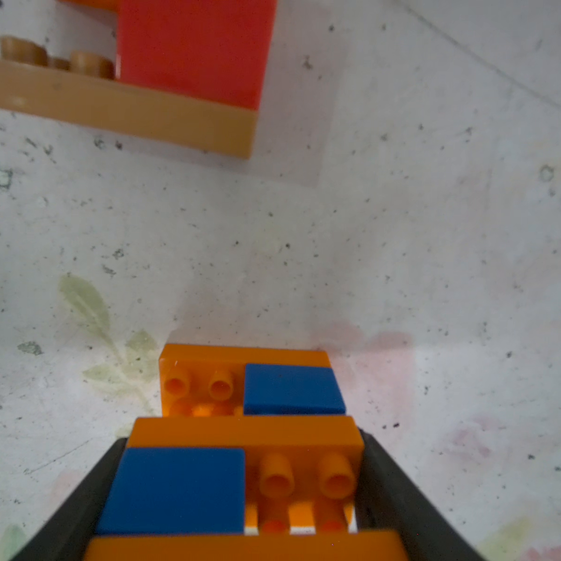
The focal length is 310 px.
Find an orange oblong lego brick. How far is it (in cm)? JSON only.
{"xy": [376, 544], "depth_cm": 6.0}
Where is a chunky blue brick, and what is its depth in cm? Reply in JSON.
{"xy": [176, 492], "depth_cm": 7.2}
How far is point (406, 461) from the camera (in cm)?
13.8
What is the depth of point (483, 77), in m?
0.091
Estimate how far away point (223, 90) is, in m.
0.067
